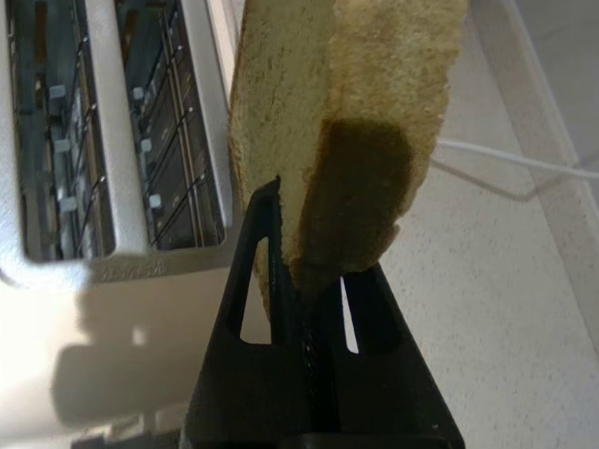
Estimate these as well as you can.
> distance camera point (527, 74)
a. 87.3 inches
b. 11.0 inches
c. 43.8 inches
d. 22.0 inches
d.
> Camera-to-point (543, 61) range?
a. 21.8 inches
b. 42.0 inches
a.
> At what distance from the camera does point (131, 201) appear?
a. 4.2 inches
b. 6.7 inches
b.
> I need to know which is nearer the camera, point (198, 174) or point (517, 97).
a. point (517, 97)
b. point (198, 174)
b.
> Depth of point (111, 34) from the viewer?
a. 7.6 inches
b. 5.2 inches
a.
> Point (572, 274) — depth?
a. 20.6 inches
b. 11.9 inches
a.
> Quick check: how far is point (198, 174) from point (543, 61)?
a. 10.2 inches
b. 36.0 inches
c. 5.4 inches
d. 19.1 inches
d.
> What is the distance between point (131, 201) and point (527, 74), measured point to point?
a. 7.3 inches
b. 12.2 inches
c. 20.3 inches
c.
